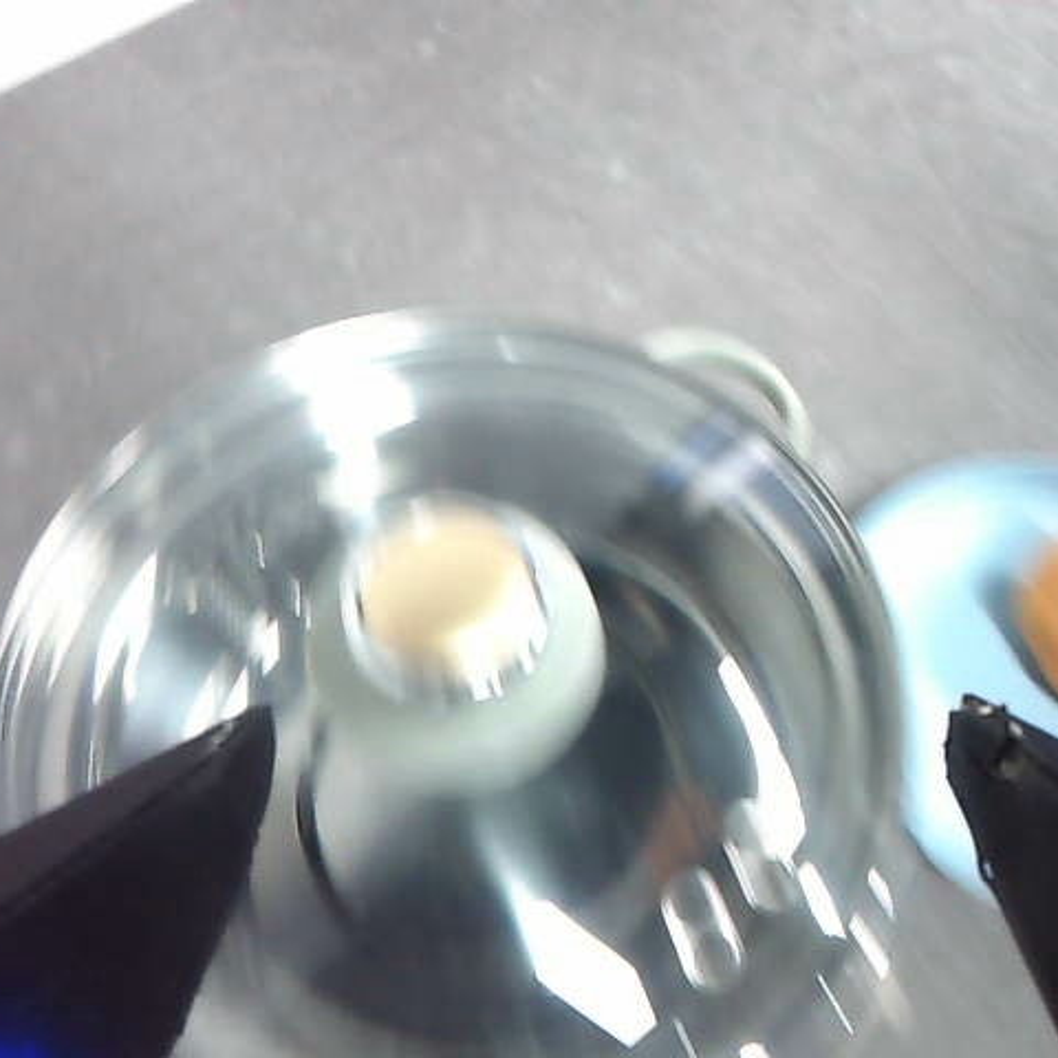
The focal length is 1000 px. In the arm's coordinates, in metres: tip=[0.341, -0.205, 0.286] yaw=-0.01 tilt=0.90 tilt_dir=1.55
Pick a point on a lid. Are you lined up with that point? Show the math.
Lid: pixel (552, 616)
Where the gripper would land if lowered straight down: (610, 990)
Offset right in the picture ≈ -0.015 m
Offset up in the picture ≈ 0.064 m
Picture right, in the arm's axes = (cos(yaw), sin(yaw)) = (cos(-0.01), sin(-0.01)) = (1.000, -0.010)
Picture up, in the arm's axes = (-sin(yaw), cos(yaw)) = (0.010, 1.000)
Move = offset right * picture right + offset up * picture up = -0.015 * (1.000, -0.010) + 0.064 * (0.010, 1.000) = (-0.014, 0.064) m
Goal = tip + move = (0.341, -0.205) + (-0.014, 0.064) = (0.327, -0.141) m
Distance to move = sqrt((-0.014)^2 + 0.064^2) = 0.066 m
Lined up (within 0.02 m)? 0.066 >= 0.02, so no
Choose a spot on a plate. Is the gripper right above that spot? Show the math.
Plate: pixel (959, 530)
Where the gripper would land if lowered straight down: (610, 990)
Offset right in the picture ≈ 0.158 m
Offset up in the picture ≈ 0.188 m
Picture right, in the arm's axes = (cos(yaw), sin(yaw)) = (cos(-0.01), sin(-0.01)) = (1.000, -0.010)
Picture up, in the arm's axes = (-sin(yaw), cos(yaw)) = (0.010, 1.000)
Move = offset right * picture right + offset up * picture up = 0.158 * (1.000, -0.010) + 0.188 * (0.010, 1.000) = (0.160, 0.186) m
Goal = tip + move = (0.341, -0.205) + (0.160, 0.186) = (0.501, -0.019) m
Distance to move = sqrt(0.160^2 + 0.186^2) = 0.245 m
Lined up (within 0.02 m)? 0.245 >= 0.02, so no
